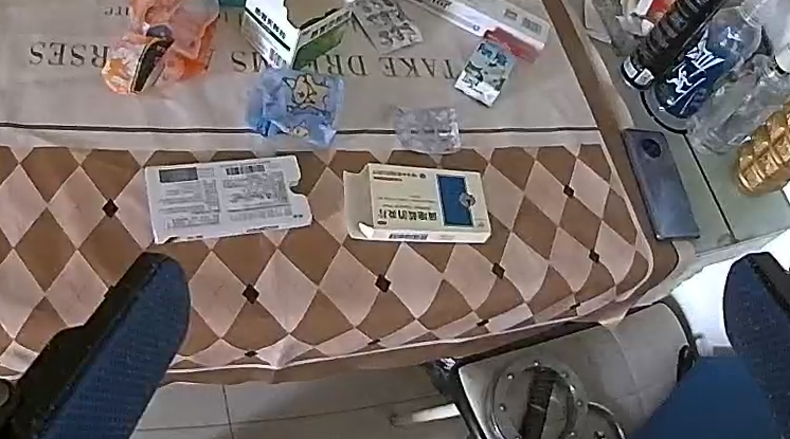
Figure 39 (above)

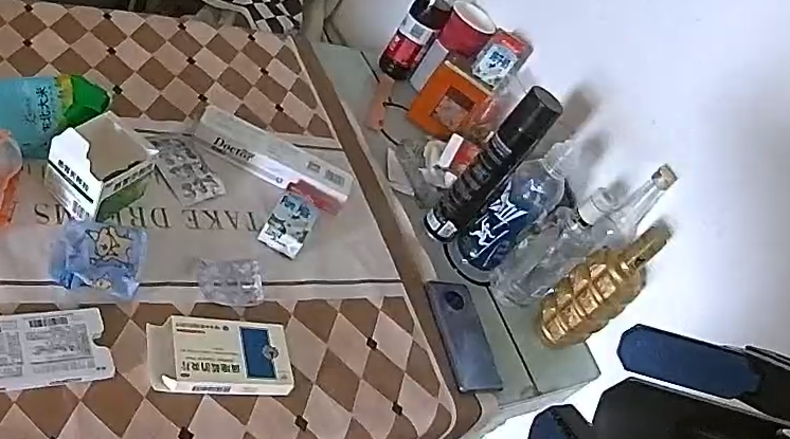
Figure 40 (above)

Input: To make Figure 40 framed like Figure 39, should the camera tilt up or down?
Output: down
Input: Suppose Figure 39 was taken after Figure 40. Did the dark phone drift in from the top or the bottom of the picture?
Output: the bottom
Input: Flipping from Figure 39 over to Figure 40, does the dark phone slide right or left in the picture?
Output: left
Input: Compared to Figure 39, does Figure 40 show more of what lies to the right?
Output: yes
